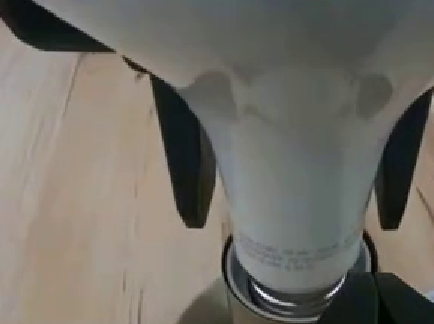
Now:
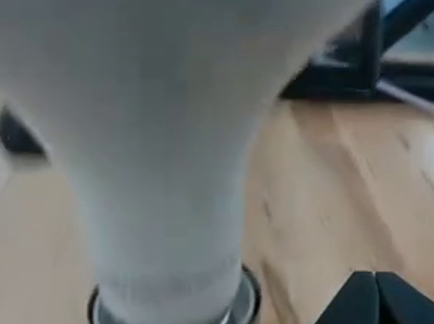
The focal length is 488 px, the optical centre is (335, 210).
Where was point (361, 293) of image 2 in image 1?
on the gripper
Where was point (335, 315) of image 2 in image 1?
on the gripper
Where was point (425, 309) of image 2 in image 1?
on the gripper
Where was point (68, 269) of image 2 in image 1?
[148, 198]
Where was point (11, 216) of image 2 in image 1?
[80, 146]
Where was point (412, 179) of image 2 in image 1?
out of view
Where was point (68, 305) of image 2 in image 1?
[157, 234]
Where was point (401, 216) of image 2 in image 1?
out of view
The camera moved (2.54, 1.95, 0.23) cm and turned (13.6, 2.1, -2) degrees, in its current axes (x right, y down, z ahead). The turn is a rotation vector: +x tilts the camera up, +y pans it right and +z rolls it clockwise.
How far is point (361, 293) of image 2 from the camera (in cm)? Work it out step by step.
Same point in image 1: it moves with the camera, so can't triangulate
Depth: about 9.1 cm
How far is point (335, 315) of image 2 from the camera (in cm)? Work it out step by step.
Same point in image 1: it moves with the camera, so can't triangulate
Depth: about 8.0 cm
